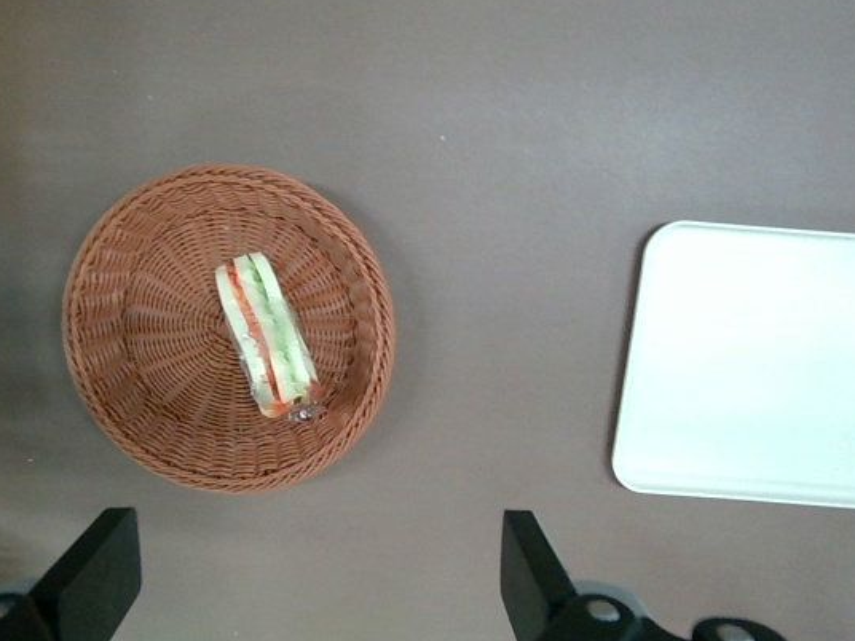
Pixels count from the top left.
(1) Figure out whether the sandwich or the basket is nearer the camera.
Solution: the sandwich
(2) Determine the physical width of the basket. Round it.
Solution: 29 cm
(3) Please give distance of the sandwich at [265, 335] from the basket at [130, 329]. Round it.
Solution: 16 cm
